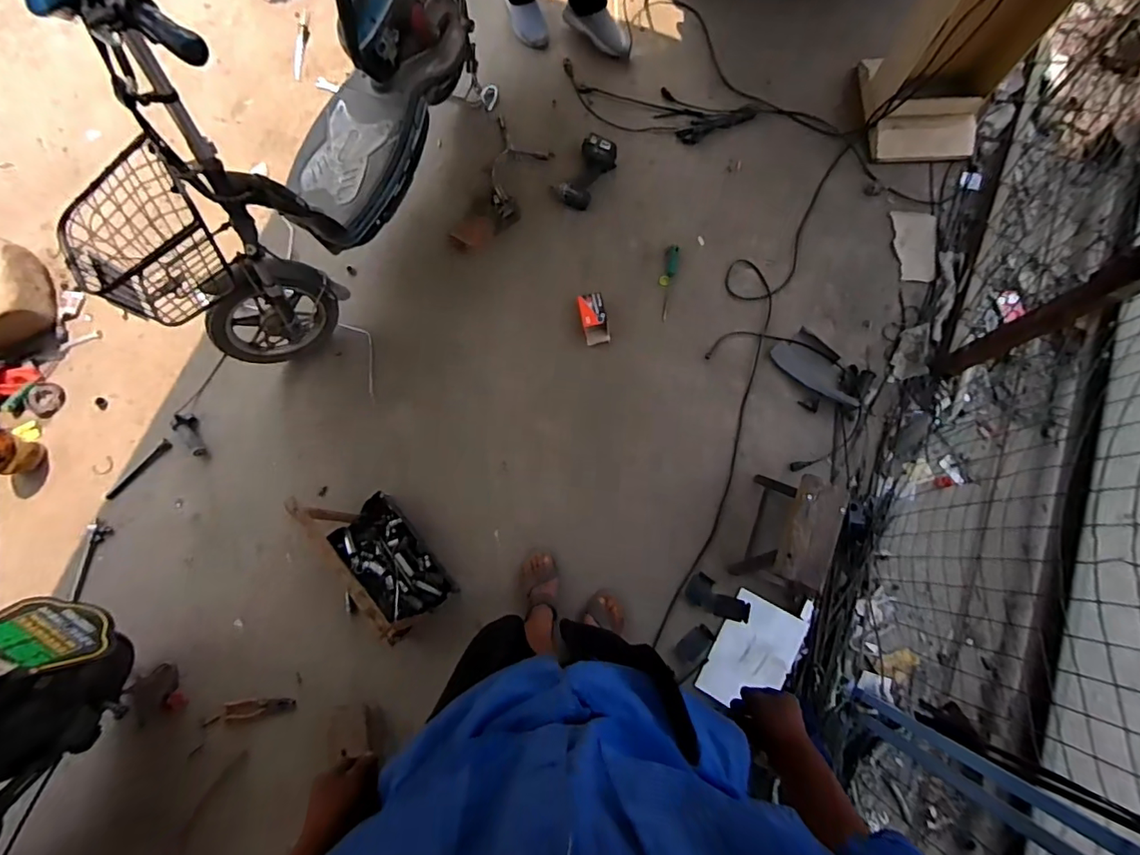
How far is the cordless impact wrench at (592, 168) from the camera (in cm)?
158.6
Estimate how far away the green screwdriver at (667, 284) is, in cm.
156.5
